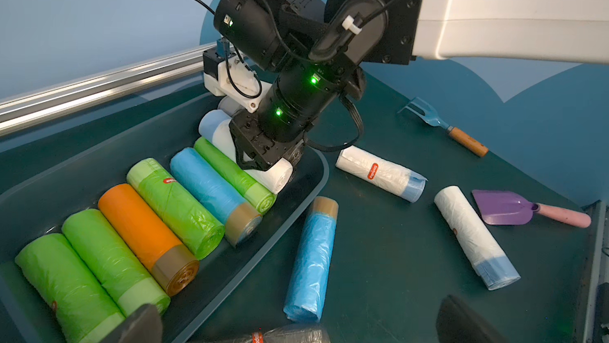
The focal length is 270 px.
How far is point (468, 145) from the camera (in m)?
0.575
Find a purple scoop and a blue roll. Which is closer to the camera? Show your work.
Purple scoop: pixel (504, 208), depth: about 47.3 cm
Blue roll: pixel (304, 301), depth: about 30.1 cm
Compare the depths: 30.1 < 47.3
Closer: blue roll
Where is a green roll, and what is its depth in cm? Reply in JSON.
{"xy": [88, 315], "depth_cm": 25.7}
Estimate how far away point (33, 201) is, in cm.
30.6
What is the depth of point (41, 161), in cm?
39.1
